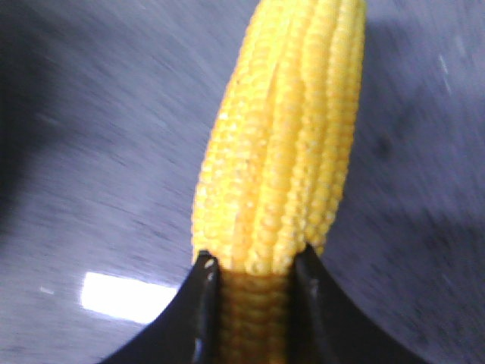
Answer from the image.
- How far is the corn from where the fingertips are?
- About 3.5 cm
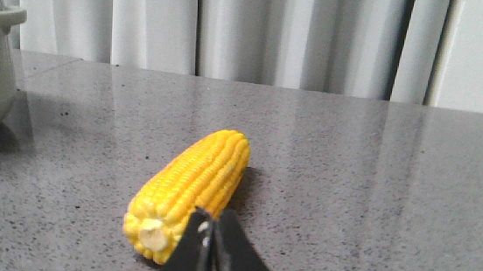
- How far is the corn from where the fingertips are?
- About 15.4 cm
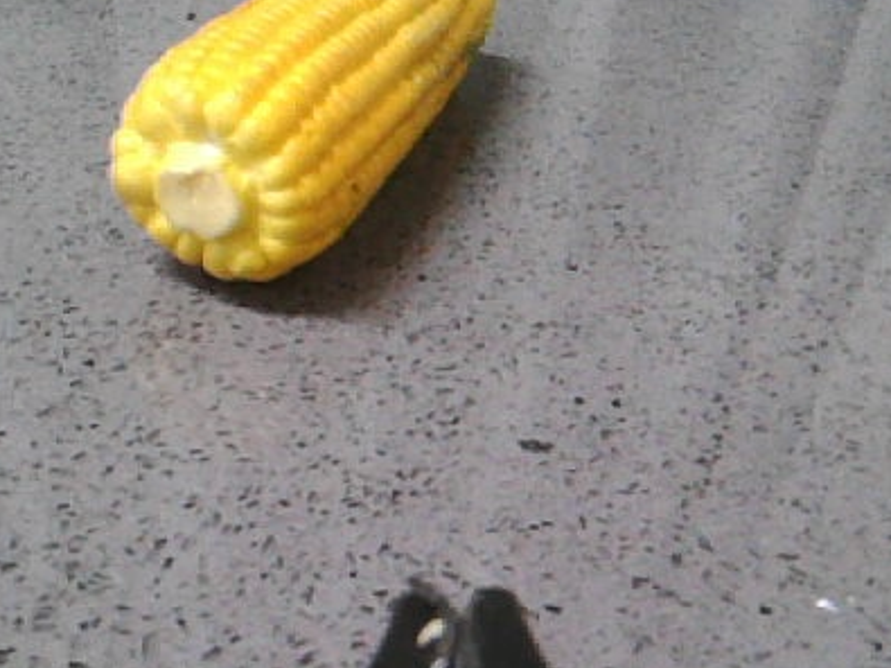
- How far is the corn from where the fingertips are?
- About 12.2 cm
